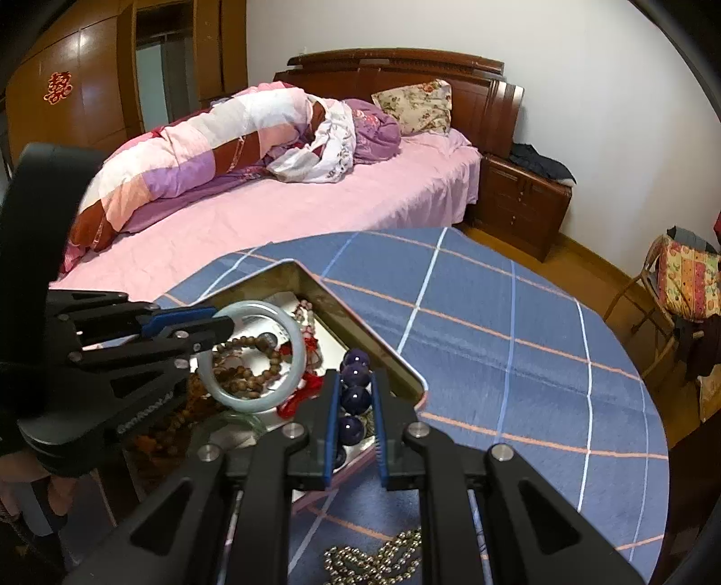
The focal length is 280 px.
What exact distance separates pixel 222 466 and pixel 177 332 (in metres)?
0.09

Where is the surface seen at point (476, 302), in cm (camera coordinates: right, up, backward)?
(11.5, 0.4, -23.8)

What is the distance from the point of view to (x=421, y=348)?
20.9 centimetres

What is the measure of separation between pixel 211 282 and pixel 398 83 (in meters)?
1.77

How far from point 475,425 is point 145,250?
754 mm

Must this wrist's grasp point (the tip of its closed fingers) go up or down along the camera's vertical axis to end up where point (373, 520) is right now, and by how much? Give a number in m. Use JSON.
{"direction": "down", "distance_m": 0.089}

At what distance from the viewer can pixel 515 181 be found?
1152 mm

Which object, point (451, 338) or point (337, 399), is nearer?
point (337, 399)

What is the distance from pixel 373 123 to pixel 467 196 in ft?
1.98

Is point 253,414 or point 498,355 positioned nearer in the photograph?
point 253,414

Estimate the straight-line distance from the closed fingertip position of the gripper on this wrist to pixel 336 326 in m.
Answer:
0.08

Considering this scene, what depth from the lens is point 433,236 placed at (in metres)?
0.30

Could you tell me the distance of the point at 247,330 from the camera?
8.32 inches

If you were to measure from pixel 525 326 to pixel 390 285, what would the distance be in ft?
0.44

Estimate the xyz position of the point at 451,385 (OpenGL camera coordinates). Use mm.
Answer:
(73, -57, -187)

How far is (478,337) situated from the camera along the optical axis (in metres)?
0.21

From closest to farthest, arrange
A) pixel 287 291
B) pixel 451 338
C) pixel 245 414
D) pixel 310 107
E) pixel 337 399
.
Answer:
pixel 337 399, pixel 245 414, pixel 451 338, pixel 287 291, pixel 310 107

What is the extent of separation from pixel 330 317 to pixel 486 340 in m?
0.13

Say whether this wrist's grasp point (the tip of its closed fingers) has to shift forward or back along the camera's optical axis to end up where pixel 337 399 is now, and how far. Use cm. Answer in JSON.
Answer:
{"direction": "back", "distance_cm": 3.4}

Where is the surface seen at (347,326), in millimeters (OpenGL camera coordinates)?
(-3, -13, -188)

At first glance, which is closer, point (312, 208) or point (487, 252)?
point (487, 252)

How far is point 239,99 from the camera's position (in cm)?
62.7

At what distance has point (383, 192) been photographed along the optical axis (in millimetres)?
757

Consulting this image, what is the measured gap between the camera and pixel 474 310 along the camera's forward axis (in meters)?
0.23

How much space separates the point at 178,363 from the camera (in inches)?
4.08

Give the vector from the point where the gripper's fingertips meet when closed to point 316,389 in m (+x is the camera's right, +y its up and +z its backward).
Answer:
(-0.025, -0.018, -0.049)

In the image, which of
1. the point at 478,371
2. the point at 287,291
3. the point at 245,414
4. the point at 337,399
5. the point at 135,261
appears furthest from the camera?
the point at 135,261
